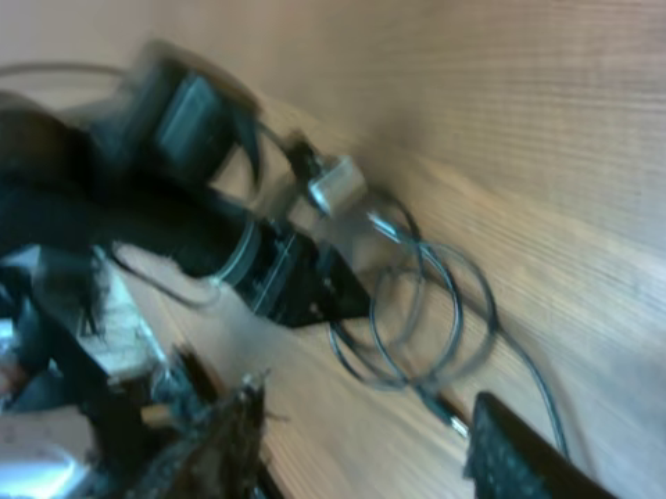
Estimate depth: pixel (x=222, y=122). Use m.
~0.252 meters.
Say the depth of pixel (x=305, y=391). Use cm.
~45.1 centimeters.
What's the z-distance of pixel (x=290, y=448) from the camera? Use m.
~0.462 meters.
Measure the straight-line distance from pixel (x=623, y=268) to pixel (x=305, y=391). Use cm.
~31.2 centimeters.
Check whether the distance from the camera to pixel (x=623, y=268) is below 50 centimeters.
Yep.
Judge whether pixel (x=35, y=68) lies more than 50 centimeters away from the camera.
Yep.
